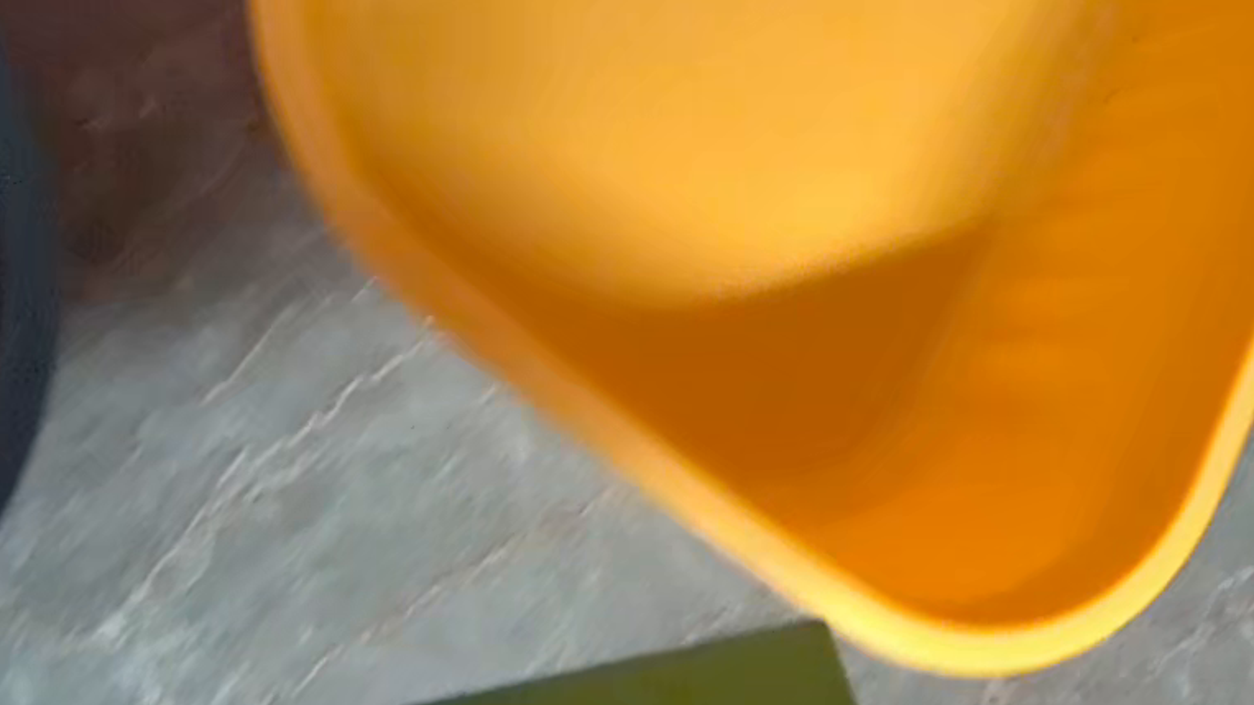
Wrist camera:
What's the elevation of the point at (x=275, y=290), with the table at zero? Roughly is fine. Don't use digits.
zero centimetres
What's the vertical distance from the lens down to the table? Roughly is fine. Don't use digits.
twenty centimetres
